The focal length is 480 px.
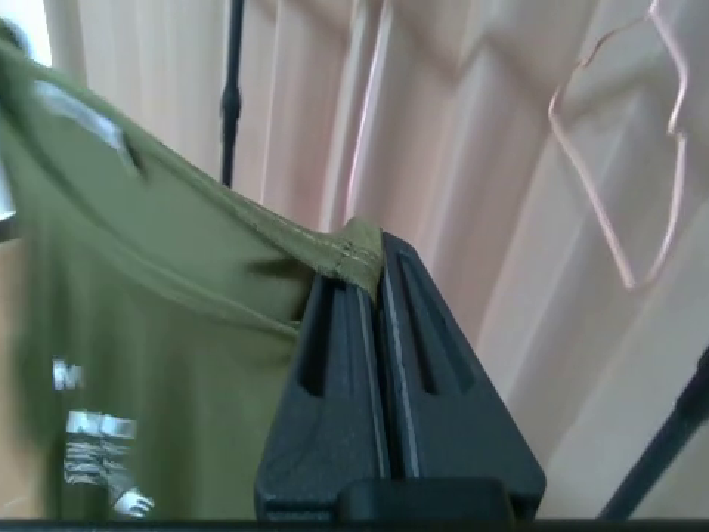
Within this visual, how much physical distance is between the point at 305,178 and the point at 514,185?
360 mm

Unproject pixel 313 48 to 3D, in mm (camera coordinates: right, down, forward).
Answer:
(-60, -328, 722)

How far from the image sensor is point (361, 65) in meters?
0.737

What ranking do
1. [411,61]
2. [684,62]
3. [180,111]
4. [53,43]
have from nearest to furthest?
1. [684,62]
2. [411,61]
3. [180,111]
4. [53,43]

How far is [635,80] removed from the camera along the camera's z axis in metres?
0.545

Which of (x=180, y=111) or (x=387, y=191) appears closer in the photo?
(x=387, y=191)

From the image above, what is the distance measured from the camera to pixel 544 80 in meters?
0.583

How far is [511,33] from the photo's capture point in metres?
0.593

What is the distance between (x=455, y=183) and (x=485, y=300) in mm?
183

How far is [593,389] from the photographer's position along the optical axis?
69.9cm

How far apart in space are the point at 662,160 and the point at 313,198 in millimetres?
523

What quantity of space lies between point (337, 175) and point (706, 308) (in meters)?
0.552

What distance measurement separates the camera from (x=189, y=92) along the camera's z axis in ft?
3.057

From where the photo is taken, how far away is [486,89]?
0.638 metres

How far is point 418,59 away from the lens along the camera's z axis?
654 mm

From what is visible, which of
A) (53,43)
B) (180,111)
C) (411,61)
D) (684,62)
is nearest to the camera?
(684,62)

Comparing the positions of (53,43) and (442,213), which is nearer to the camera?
(442,213)

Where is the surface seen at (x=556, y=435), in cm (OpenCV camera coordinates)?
(31.6, 26.5, 76.1)

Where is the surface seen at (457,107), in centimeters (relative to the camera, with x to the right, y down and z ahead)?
(14.4, -22.1, 67.8)

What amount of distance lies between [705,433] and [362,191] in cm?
58.3

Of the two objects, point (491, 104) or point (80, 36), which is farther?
point (80, 36)

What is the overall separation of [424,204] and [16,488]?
1.028 m

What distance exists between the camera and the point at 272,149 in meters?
0.873
